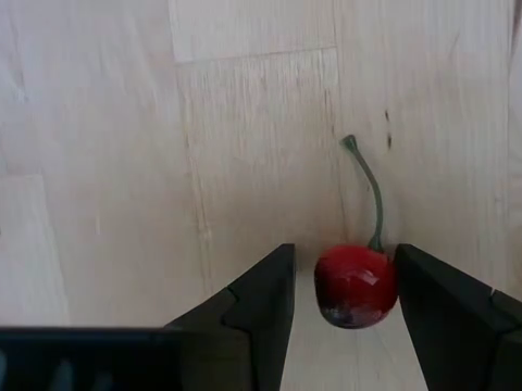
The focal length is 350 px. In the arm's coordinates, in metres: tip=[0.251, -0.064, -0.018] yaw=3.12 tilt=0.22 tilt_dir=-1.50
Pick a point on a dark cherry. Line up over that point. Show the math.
Dark cherry: pixel (355, 269)
Going straight down, the gripper lands at: (339, 259)
Offset right in the image ≈ 0.003 m
Offset up in the image ≈ 0.003 m
Image right, in the arm's axes = (cos(yaw), sin(yaw)) = (cos(3.12), sin(3.12)) = (-1.000, 0.022)
Image up, in the arm's axes = (-sin(yaw), cos(yaw)) = (-0.022, -1.000)
Move = offset right * image right + offset up * image up = 0.003 * (-1.000, 0.022) + 0.003 * (-0.022, -1.000) = (-0.003, -0.003) m
New position = tip + move = (0.251, -0.064) + (-0.003, -0.003) = (0.248, -0.067) m
Distance to move = sqrt((-0.003)^2 + (-0.003)^2) = 0.004 m
Lined up already (within 0.02 m)? 0.004 < 0.02, so yes
